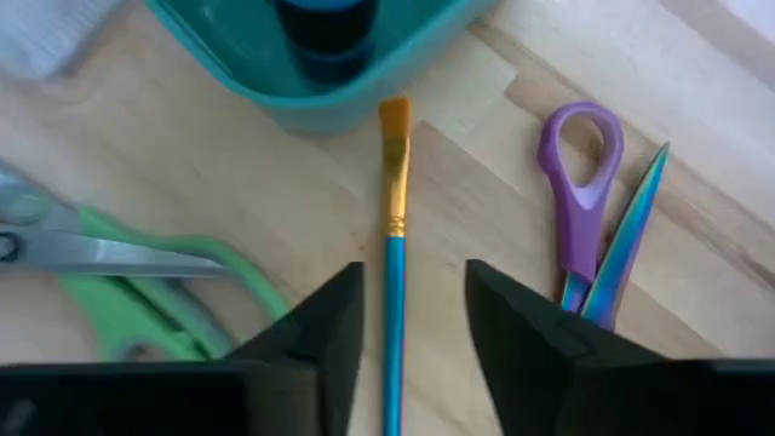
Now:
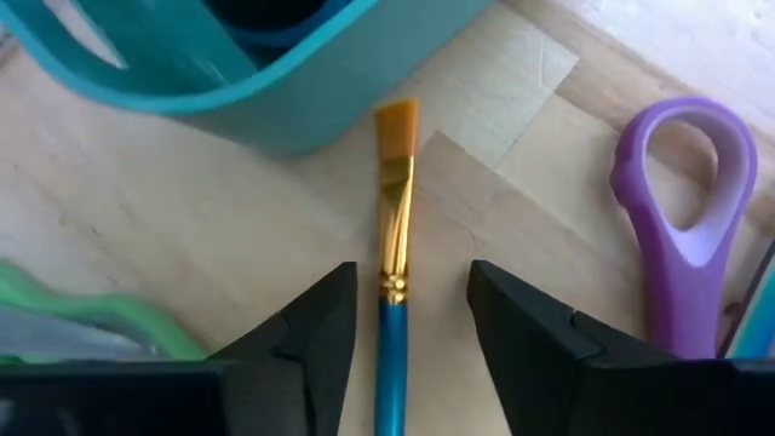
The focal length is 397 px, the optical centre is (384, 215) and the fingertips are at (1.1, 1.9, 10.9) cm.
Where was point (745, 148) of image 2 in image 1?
[617, 136]
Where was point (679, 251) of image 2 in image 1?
[577, 200]
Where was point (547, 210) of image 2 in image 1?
[496, 174]
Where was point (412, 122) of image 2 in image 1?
[407, 115]
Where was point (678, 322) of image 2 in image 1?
[575, 244]
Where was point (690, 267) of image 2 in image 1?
[583, 209]
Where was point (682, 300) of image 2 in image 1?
[578, 232]
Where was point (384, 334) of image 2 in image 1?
[389, 264]
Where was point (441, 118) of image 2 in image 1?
[426, 110]
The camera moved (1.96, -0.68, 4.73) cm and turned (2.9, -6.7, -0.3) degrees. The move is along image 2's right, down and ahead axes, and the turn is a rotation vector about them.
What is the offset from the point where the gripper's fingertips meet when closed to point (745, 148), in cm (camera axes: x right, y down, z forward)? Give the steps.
Same point in image 1: (617, 136)
Lens distortion: small
Corrected for the turn = (617, 136) rotated by (-2.9, 6.7, 0.3) degrees = (682, 153)
Parallax in x = 682 - 745 = -63 px
Pixels from centre = 682 - 384 = 298 px
Depth = (focal length * move right - pixels from centre * move ahead) / parallax = (397 * 1.96 - 298 * 4.73) / (-63) = (778.12 - 1409.54) / (-63) = -631.42 / (-63) = 10.0 cm
Right of the camera = (x - centre x) * depth / focal length = (745 - 384) * 10.0 / 397 = 9.1 cm
Down from the camera = (y - centre y) * depth / focal length = (148 - 215) * 10.0 / 397 = -1.7 cm
Offset = (right, down, depth) - fingertips = (9.1, -1.7, 10.0) - (1.1, 1.9, 10.9) = (8.0, -3.6, -0.9) cm
Would the fingertips close on that exact spot? no
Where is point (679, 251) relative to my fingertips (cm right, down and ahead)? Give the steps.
Same point in image 1: (577, 200)
Lens distortion: small
Corrected for the turn = (577, 200) rotated by (-2.9, 6.7, 0.3) degrees = (638, 221)
Parallax in x = 638 - 679 = -41 px
Pixels from centre = 638 - 384 = 254 px
Depth = (focal length * move right - pixels from centre * move ahead) / parallax = (397 * 1.96 - 254 * 4.73) / (-41) = (778.12 - 1201.42) / (-41) = -423.3 / (-41) = 10.3 cm
Right of the camera: about 7.8 cm
Down from the camera: about 1.0 cm
Offset = (right, down, depth) - fingertips = (7.8, 1.0, 10.3) - (1.1, 1.9, 10.9) = (6.7, -0.9, -0.6) cm
Would the fingertips close on that exact spot? no
